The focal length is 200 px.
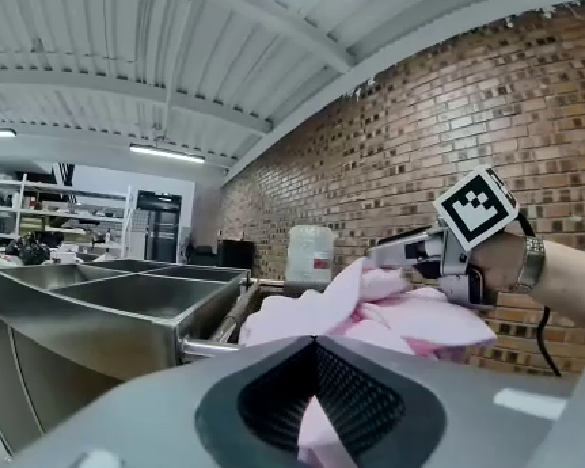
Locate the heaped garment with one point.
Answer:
(376,318)

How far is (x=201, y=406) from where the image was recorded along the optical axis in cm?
4.9

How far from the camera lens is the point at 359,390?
68 mm

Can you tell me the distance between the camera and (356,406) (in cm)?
6.8

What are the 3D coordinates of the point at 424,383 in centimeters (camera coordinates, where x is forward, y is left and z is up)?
(5.3, -4.4, -5.2)

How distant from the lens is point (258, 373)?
0.07m

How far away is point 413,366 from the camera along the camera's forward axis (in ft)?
0.21

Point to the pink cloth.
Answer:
(327, 434)

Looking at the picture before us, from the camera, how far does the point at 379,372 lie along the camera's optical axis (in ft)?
0.21

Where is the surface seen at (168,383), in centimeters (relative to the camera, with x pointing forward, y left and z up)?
(5.9, 4.5, -5.3)

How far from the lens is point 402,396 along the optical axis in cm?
4.9

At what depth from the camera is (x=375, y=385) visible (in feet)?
0.20
